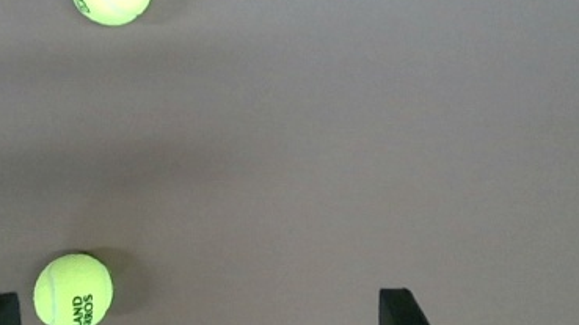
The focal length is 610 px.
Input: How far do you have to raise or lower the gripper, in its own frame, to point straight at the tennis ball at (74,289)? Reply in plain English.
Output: For the arm to point straight at the tennis ball at (74,289), its up/down shift in the tool frame is 15.9 cm down.
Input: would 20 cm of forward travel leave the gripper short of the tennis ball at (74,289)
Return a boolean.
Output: True
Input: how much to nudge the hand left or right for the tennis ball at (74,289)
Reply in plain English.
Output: Roughly 12.7 cm left for the tennis ball at (74,289).
